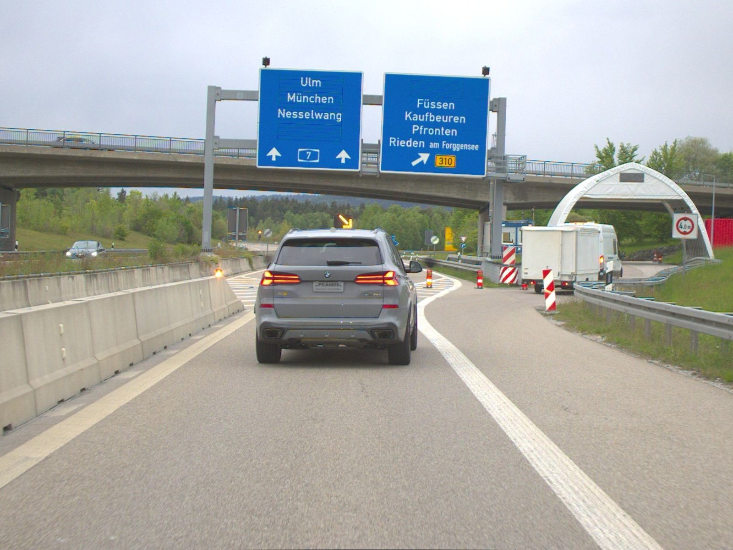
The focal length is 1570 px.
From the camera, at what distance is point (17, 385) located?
12757mm

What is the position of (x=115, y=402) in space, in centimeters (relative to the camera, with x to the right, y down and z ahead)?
(-244, 123, 1525)

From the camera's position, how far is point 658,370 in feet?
66.0

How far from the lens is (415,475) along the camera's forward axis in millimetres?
10567

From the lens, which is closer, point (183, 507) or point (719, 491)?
point (183, 507)

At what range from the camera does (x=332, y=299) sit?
62.1 ft

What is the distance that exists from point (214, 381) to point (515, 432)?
5542mm

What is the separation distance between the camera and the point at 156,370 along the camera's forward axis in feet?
63.1

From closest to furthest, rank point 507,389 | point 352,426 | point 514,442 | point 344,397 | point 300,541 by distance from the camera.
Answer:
point 300,541 → point 514,442 → point 352,426 → point 344,397 → point 507,389

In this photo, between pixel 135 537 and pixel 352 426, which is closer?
pixel 135 537

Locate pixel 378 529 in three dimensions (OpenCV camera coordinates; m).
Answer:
(0.07, 1.38, 8.60)

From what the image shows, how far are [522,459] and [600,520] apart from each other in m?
2.74

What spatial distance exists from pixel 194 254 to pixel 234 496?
180 ft

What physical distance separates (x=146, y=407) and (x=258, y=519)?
21.0ft

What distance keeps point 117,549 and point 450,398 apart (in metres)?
8.46

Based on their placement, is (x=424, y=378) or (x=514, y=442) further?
(x=424, y=378)

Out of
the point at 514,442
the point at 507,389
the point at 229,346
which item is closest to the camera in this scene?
the point at 514,442

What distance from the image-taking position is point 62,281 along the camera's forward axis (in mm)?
34290

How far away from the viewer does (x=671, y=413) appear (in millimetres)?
14943

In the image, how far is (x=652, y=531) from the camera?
8.58 metres

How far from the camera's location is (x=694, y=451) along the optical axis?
39.6 ft

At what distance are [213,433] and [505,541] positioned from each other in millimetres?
5039

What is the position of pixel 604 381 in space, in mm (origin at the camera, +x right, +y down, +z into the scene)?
(2805, 1246, 18543)
